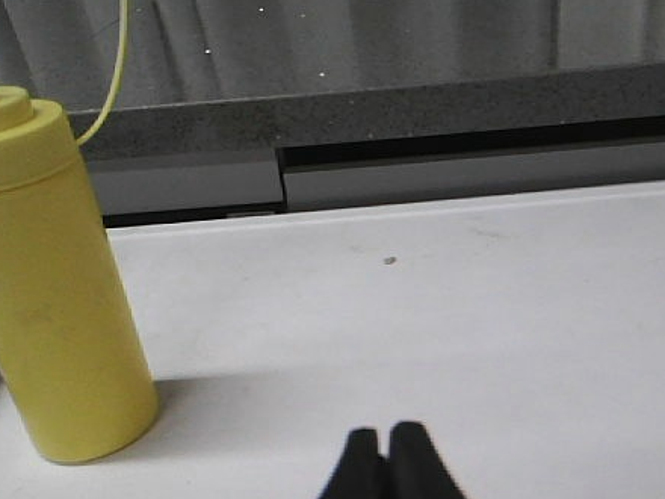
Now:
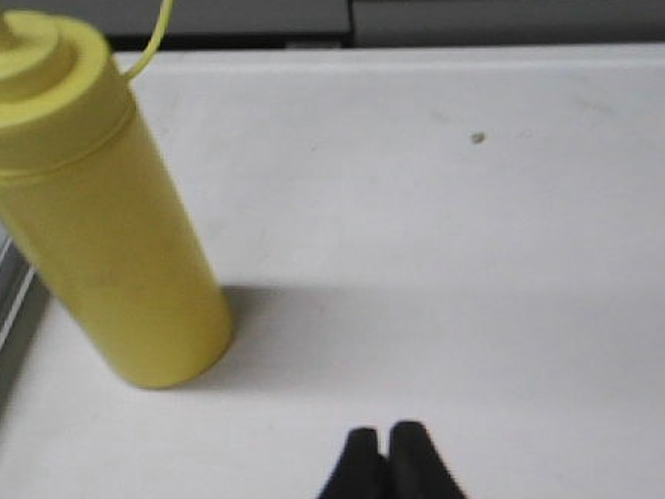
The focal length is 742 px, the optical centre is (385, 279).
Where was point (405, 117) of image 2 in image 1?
[328, 253]
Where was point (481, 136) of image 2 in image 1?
[392, 259]
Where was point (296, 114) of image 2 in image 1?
[232, 257]
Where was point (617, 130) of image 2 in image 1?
[509, 250]
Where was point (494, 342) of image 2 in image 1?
[406, 402]
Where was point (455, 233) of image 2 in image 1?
[371, 327]
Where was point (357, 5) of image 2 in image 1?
[287, 176]
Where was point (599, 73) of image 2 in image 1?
[491, 216]
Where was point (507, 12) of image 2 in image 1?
[411, 178]
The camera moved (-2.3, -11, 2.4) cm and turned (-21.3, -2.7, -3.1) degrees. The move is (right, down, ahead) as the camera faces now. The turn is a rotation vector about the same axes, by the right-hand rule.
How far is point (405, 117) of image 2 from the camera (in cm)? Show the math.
In image 1: (328, 253)
Lens distortion: small
Without the rotation = (328, 253) rotated by (21.3, 2.7, 3.1) degrees = (370, -43)
Shift in y = -43 - 117 = -160 px
Pixels from centre = -43 - 279 = -322 px
Depth = (focal length * move down - pixels from centre * move ahead) / shift = (742 * (-11) - (-322) * 2.4) / (-160) = (-8162 - (-772.8)) / (-160) = -7389.2 / (-160) = 46.2 cm
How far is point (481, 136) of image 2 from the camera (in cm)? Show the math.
In image 1: (392, 259)
Lens distortion: small
Without the rotation = (392, 259) rotated by (21.3, 2.7, 3.1) degrees = (439, -32)
Shift in y = -32 - 136 = -168 px
Pixels from centre = -32 - 279 = -311 px
Depth = (focal length * move down - pixels from centre * move ahead) / shift = (742 * (-11) - (-311) * 2.4) / (-168) = (-8162 - (-746.4)) / (-168) = -7415.6 / (-168) = 44.1 cm
